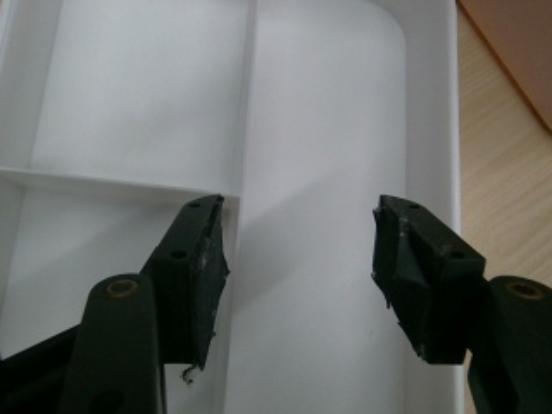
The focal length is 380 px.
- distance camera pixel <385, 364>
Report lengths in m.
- 0.153 m
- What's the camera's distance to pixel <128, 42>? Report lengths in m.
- 0.149 m
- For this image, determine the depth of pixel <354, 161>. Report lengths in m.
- 0.164 m
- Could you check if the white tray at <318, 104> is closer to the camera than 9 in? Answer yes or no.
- yes
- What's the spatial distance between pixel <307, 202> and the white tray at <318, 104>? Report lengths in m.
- 0.043 m
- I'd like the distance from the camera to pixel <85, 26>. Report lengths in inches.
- 5.8 in
